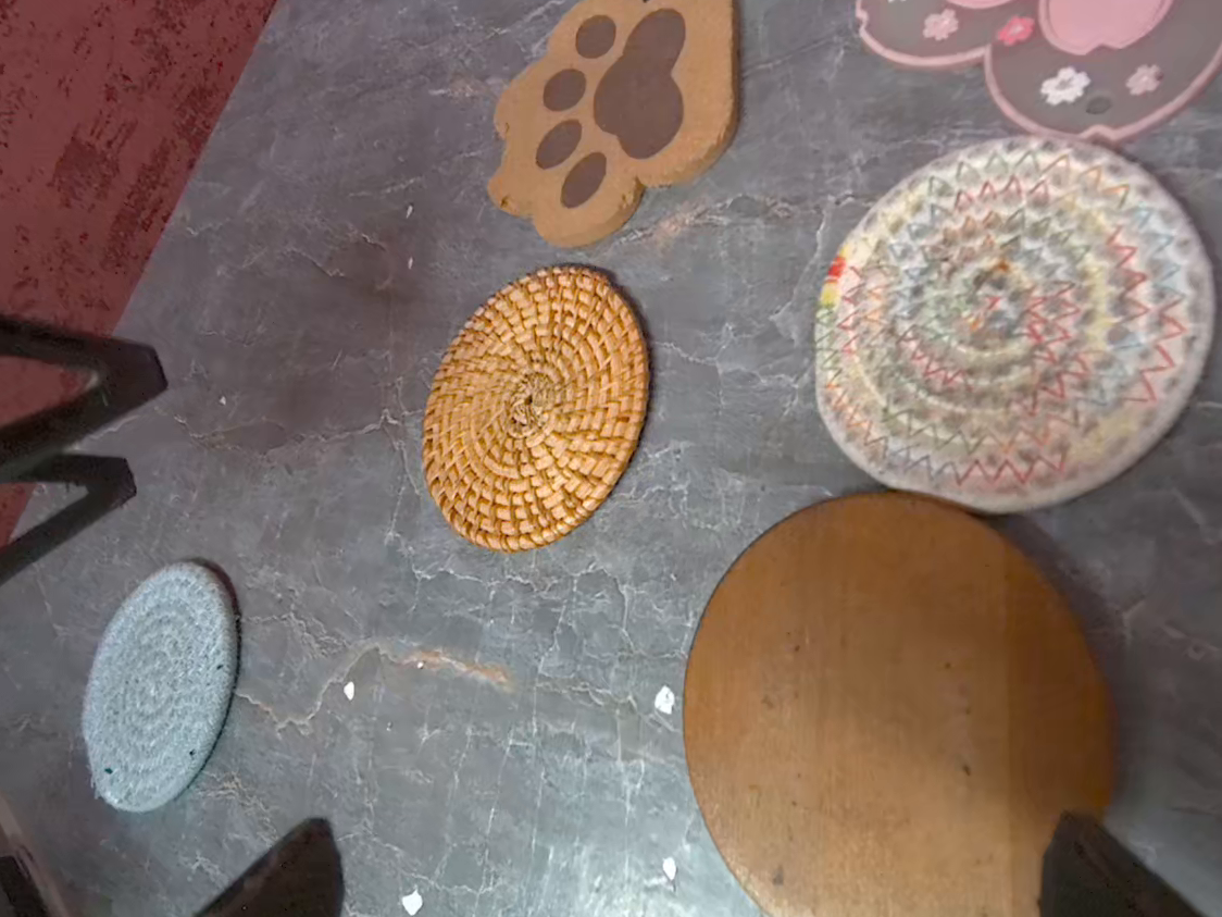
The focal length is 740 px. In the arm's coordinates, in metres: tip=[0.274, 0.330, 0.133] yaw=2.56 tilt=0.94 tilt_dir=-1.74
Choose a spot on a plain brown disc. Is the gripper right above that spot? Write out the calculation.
Plain brown disc: at (893, 729)
Spot straight below the gripper: (885, 807)
Error right in the picture ≈ 0.003 m
Error up in the picture ≈ 0.017 m
Picture right, in the arm's axes = (cos(yaw), sin(yaw)) = (cos(2.56), sin(2.56)) = (-0.836, 0.549)
Picture up, in the arm's axes = (-sin(yaw), cos(yaw)) = (-0.549, -0.836)
Move = error right × picture right + error up × picture up = 0.003 × (-0.836, 0.549) + 0.017 × (-0.549, -0.836) = (-0.012, -0.013) m
Target = tip + move = (0.274, 0.330) + (-0.012, -0.013) = (0.262, 0.317) m
Length of the move = √((-0.012)² + (-0.013)²) = 0.018 m
Lined up (within 0.02 m)? 0.018 < 0.02, so yes
